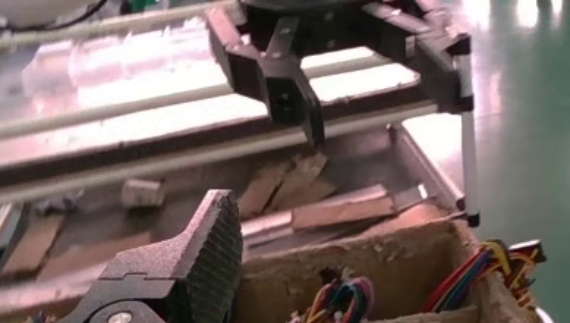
<question>How far away from the viewer does the spot at pixel (456,223) sit? Roughly is fine.</question>
<answer>The camera is separated from the spot at pixel (456,223) by 47 cm.</answer>
<question>please estimate depth for the spot at pixel (134,47)
Roughly is fine.</question>
<answer>Measured from the camera, the spot at pixel (134,47) is 143 cm away.</answer>
<question>How far is it from the spot at pixel (261,65) over to the spot at pixel (298,212)? Roughly is fine.</question>
<answer>The 3D distance between the spot at pixel (261,65) and the spot at pixel (298,212) comes to 113 cm.</answer>
<question>Distance between the spot at pixel (66,94) and the spot at pixel (134,47) please
Roughly is fine.</question>
<answer>A string stretched from the spot at pixel (66,94) to the spot at pixel (134,47) would measure 21 cm.</answer>
<question>From where this photo was taken, how far away is the spot at pixel (66,94)? Roughly is fine.</question>
<answer>In this image, the depth of the spot at pixel (66,94) is roughly 128 cm.</answer>
<question>Please give distance of the spot at pixel (264,16) from the spot at pixel (456,223). Roughly is fine.</question>
<answer>A straight line from the spot at pixel (264,16) to the spot at pixel (456,223) would be 23 cm long.</answer>
<question>How far into the scene is the spot at pixel (264,16), counting from the camera? Roughly is fine.</question>
<answer>Along the camera's viewing axis, the spot at pixel (264,16) is 34 cm out.</answer>
<question>How far away from the viewer does the spot at pixel (261,65) sit? Roughly is fine.</question>
<answer>The camera is separated from the spot at pixel (261,65) by 31 cm.</answer>
